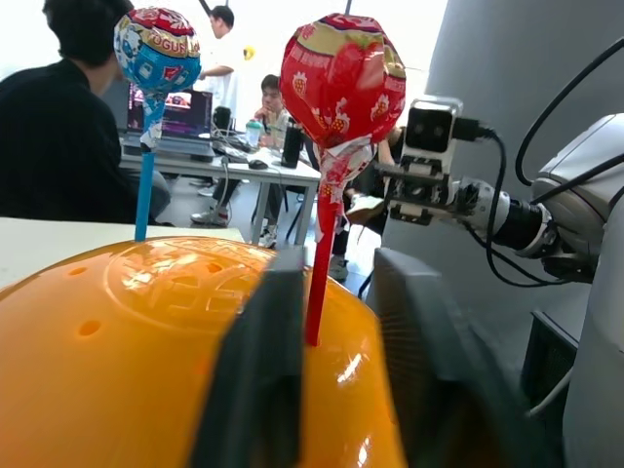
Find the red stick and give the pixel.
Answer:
[320,282]

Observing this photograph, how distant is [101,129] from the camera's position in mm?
915

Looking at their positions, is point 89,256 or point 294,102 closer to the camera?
point 294,102

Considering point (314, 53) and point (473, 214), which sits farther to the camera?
point (473, 214)

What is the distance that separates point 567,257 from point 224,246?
379mm

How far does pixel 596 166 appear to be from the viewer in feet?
1.109

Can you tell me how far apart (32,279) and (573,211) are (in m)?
0.415

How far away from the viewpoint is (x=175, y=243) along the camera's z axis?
0.564 ft

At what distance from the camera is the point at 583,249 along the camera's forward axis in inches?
14.72

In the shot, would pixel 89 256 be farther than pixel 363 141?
Yes

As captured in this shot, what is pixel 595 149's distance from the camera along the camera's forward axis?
344mm

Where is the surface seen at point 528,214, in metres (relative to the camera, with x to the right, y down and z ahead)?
(0.222, -0.020, 0.390)

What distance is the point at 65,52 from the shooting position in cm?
90.3

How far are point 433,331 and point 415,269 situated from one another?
0.057ft

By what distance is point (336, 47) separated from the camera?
0.093 m

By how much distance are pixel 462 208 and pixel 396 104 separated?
0.302 metres

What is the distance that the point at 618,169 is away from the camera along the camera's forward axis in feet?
1.047

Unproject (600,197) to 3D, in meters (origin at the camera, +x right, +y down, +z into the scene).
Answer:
(0.250, -0.032, 0.328)
